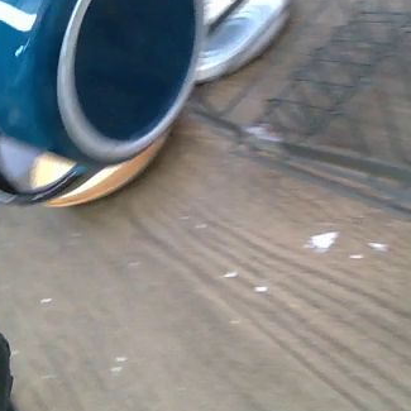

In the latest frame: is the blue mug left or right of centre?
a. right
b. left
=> b
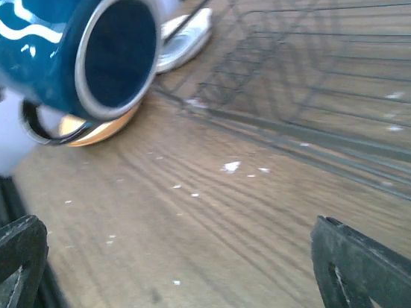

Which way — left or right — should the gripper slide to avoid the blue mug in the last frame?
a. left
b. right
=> b
